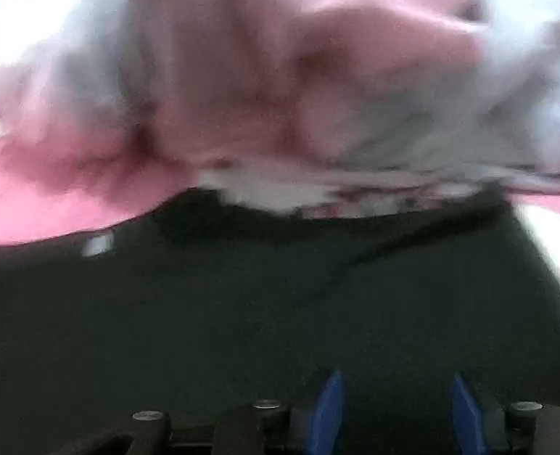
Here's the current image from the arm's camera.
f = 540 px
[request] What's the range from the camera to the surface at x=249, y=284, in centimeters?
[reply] roughly 26.4 centimeters
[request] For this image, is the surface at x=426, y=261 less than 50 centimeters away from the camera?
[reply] yes
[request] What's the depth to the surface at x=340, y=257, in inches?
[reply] roughly 10.6 inches
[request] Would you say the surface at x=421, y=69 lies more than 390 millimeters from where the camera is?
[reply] no
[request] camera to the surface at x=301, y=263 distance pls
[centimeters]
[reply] roughly 26.9 centimeters
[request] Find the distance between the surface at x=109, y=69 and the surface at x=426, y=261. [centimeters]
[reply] roughly 18.8 centimeters
